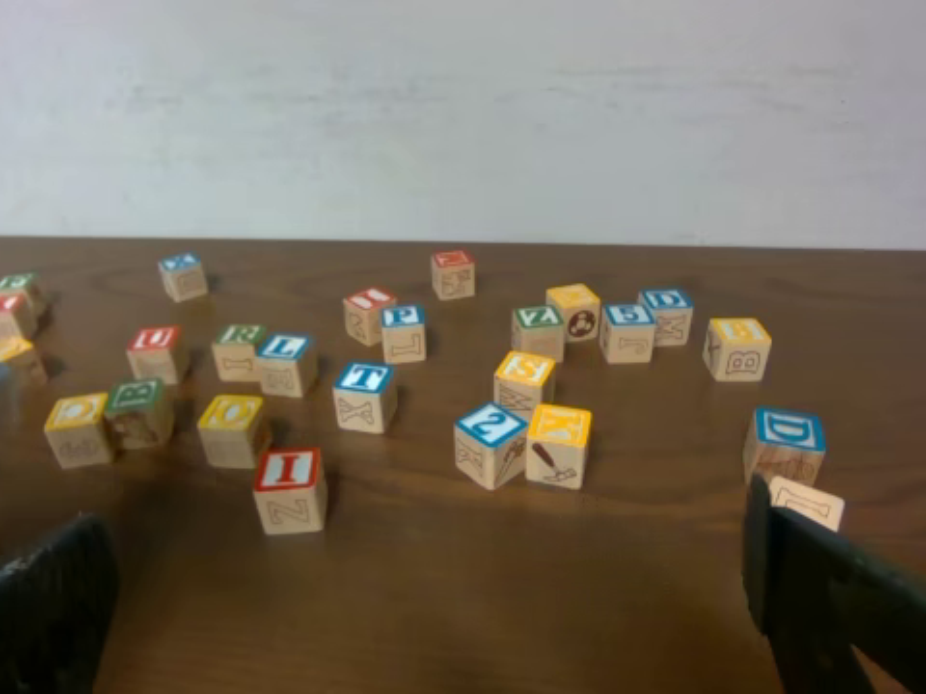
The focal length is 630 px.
How far must the end effector move forward until its tips are level with the wooden cube at (288, 490)? Measure in centimetres. Digits only.
17.1
Which way is the J-marked block at (490, 432) from the gripper, left or right?
right
Advance the TCP 40 cm along its approach direction: would it remain short of the J-marked block at (490, 432)?
No.
The gripper must shift which way to line up with the wooden cube at (288, 490), left or right?
left
